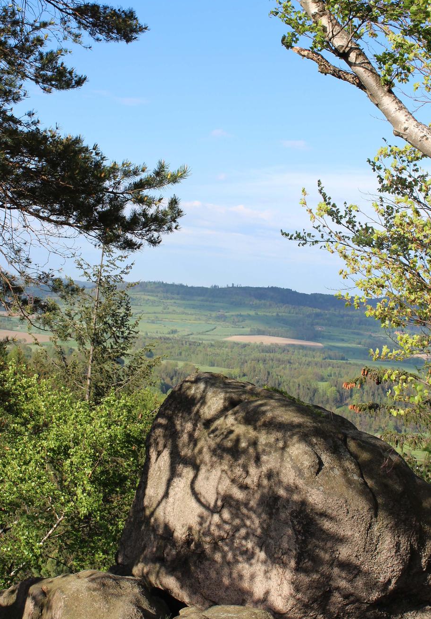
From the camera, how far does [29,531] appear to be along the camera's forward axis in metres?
15.5

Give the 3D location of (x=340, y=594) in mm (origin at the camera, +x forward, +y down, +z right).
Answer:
(10178, 5346, 2333)

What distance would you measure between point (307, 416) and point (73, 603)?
217 inches

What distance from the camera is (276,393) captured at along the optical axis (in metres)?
13.1

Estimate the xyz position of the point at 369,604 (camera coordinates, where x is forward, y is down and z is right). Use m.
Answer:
(10.33, 5.60, 2.92)

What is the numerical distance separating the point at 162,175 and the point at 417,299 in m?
6.73

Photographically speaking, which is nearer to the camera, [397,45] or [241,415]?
[397,45]

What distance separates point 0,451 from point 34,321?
28.3ft

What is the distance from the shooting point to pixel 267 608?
10225mm

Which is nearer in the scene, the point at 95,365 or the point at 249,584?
the point at 249,584

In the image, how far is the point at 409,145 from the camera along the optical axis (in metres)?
14.3

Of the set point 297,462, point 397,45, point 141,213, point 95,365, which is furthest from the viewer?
point 95,365

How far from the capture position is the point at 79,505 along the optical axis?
1602cm

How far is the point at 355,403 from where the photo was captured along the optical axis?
14.6 m

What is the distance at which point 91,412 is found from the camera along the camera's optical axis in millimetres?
18992

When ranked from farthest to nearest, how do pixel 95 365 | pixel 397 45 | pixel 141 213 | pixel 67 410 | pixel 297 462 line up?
pixel 95 365 > pixel 67 410 > pixel 141 213 > pixel 297 462 > pixel 397 45

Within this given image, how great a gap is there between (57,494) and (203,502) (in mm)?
7119

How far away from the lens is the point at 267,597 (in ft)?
33.7

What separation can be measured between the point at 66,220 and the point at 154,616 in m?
8.04

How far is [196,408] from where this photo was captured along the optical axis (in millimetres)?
12809

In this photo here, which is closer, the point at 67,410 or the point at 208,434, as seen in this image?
the point at 208,434

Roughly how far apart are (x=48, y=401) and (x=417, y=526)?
12538 millimetres

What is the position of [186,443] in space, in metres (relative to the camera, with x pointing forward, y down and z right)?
(12.46, 3.06, -0.67)
